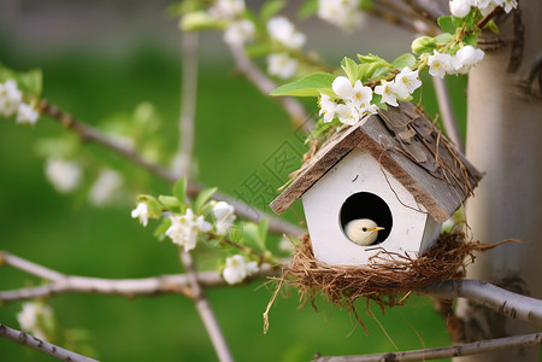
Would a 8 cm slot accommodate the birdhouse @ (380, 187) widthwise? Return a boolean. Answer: False
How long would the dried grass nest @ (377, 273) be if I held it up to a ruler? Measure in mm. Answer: Probably 183 mm.
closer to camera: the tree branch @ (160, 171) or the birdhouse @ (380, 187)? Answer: The birdhouse is nearer the lens.
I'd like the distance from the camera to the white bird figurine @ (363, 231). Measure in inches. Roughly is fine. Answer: That's 36 in.
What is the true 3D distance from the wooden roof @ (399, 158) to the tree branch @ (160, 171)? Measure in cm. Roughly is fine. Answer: Just about 49 cm.
